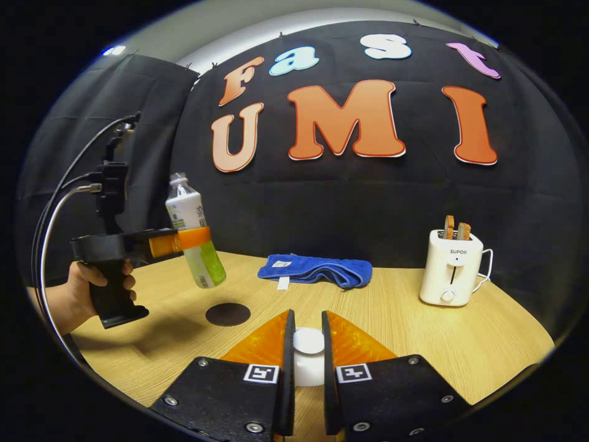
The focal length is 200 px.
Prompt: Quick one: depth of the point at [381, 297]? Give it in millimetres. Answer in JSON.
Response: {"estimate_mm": 394}

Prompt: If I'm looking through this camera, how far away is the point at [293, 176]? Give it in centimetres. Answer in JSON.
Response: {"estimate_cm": 63}

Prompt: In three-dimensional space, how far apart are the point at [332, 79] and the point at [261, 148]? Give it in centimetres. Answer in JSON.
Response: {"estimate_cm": 39}

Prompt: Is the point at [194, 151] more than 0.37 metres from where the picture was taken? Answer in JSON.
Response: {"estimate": true}

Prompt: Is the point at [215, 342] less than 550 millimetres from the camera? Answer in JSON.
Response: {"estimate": true}

